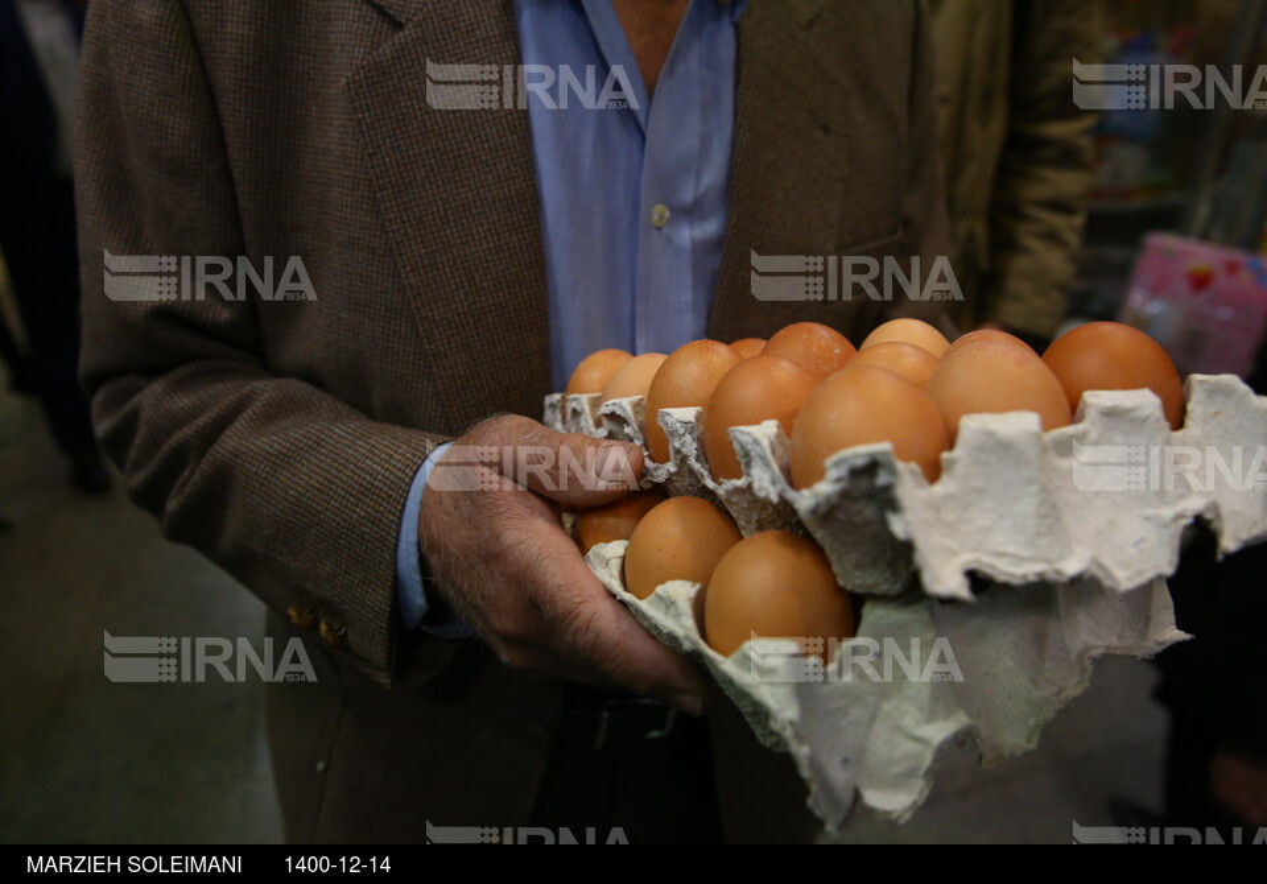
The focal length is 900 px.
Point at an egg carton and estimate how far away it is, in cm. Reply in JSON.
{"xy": [908, 678], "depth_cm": 27.8}
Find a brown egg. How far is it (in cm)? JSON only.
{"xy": [866, 422], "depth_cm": 25.5}
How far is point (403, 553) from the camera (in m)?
0.37
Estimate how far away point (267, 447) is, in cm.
38.7
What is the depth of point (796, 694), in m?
0.26
